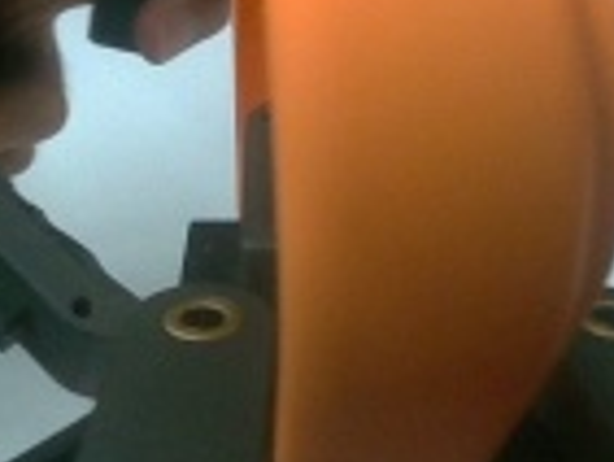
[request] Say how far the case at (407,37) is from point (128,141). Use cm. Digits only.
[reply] 42
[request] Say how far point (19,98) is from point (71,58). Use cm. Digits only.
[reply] 33
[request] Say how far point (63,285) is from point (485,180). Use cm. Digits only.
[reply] 10
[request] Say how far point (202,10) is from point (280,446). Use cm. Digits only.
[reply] 15
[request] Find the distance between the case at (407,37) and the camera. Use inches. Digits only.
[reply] 2
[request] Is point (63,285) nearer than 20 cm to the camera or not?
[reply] yes
